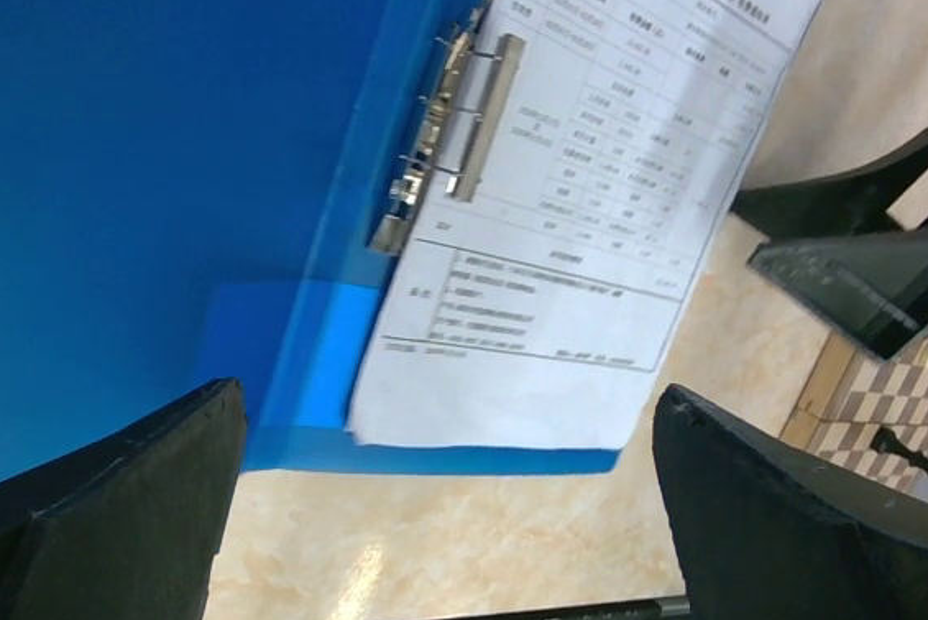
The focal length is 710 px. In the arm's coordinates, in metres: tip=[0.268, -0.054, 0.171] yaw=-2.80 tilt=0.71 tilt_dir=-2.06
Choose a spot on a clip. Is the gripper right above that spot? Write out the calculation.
Clip: at (457, 97)
Spot straight below the gripper: (222, 221)
Error right in the picture ≈ 0.103 m
Error up in the picture ≈ 0.040 m
Picture right, in the arm's axes = (cos(yaw), sin(yaw)) = (cos(-2.80), sin(-2.80)) = (-0.942, -0.335)
Picture up, in the arm's axes = (-sin(yaw), cos(yaw)) = (0.335, -0.942)
Move = error right × picture right + error up × picture up = 0.103 × (-0.942, -0.335) + 0.040 × (0.335, -0.942) = (-0.084, -0.072) m
Target = tip + move = (0.268, -0.054) + (-0.084, -0.072) = (0.184, -0.126) m
Length of the move = √((-0.084)² + (-0.072)²) = 0.111 m
Lined up (within 0.02 m)? 0.111 ≥ 0.02, so no
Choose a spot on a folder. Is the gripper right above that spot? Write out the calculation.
Folder: at (30, 130)
Spot straight below the gripper: (222, 221)
Error right in the picture ≈ -0.057 m
Error up in the picture ≈ 0.039 m
Picture right, in the arm's axes = (cos(yaw), sin(yaw)) = (cos(-2.80), sin(-2.80)) = (-0.942, -0.335)
Picture up, in the arm's axes = (-sin(yaw), cos(yaw)) = (0.335, -0.942)
Move = error right × picture right + error up × picture up = -0.057 × (-0.942, -0.335) + 0.039 × (0.335, -0.942) = (0.067, -0.018) m
Target = tip + move = (0.268, -0.054) + (0.067, -0.018) = (0.335, -0.072) m
Length of the move = √(0.067² + (-0.018)²) = 0.069 m
Lined up (within 0.02 m)? 0.069 ≥ 0.02, so no
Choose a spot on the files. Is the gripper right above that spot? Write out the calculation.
Files: at (588, 196)
Spot straight below the gripper: (222, 221)
Error right in the picture ≈ 0.186 m
Error up in the picture ≈ -0.015 m, ignoring height (the point only appears above the landing spot because of the viewpoint)
Picture right, in the arm's axes = (cos(yaw), sin(yaw)) = (cos(-2.80), sin(-2.80)) = (-0.942, -0.335)
Picture up, in the arm's axes = (-sin(yaw), cos(yaw)) = (0.335, -0.942)
Move = error right × picture right + error up × picture up = 0.186 × (-0.942, -0.335) + (-0.015) × (0.335, -0.942) = (-0.180, -0.048) m
Target = tip + move = (0.268, -0.054) + (-0.180, -0.048) = (0.088, -0.102) m
Length of the move = √((-0.180)² + (-0.048)²) = 0.186 m
Lined up (within 0.02 m)? 0.186 ≥ 0.02, so no
